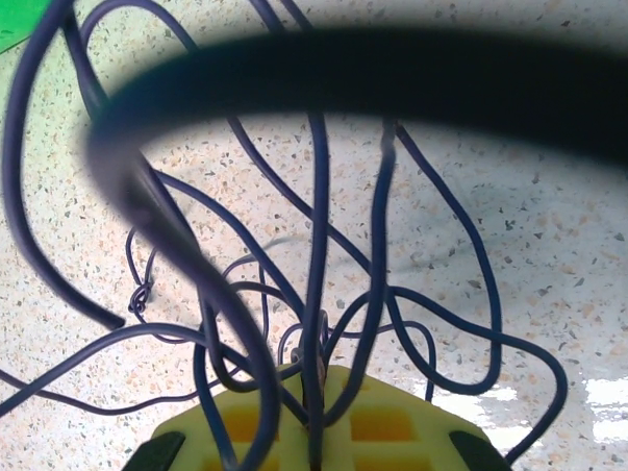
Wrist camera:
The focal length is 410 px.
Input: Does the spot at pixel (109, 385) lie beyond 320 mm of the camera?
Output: Nope.
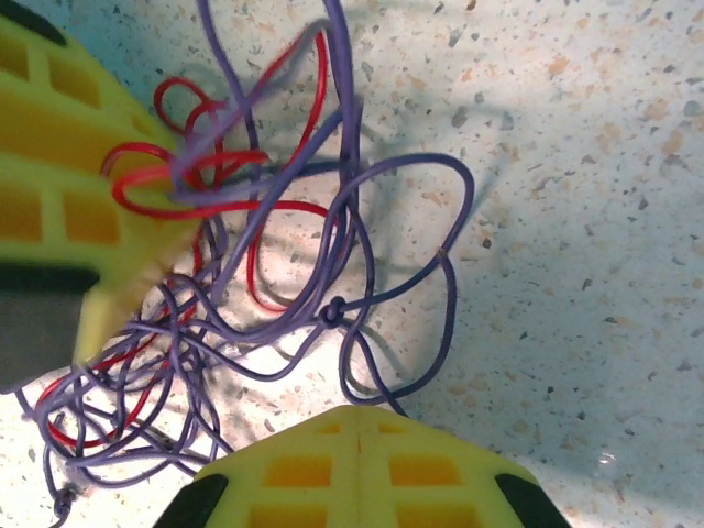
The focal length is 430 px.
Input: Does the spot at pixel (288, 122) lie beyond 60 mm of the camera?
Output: Yep.
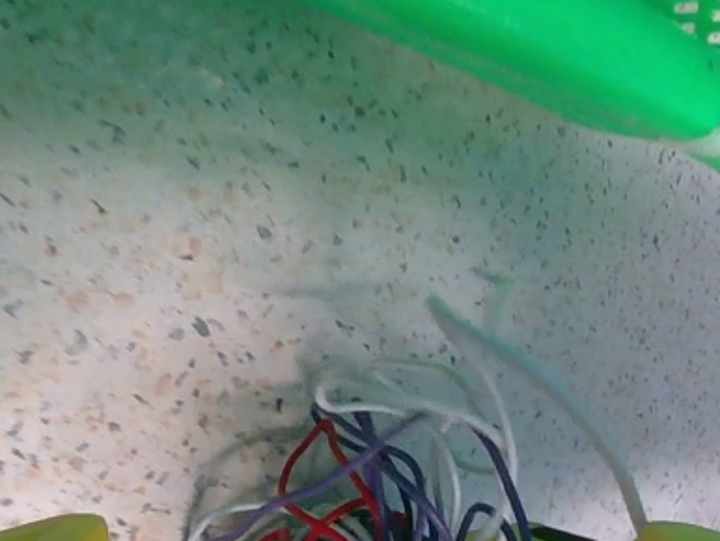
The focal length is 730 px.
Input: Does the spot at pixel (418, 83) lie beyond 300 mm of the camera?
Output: Nope.
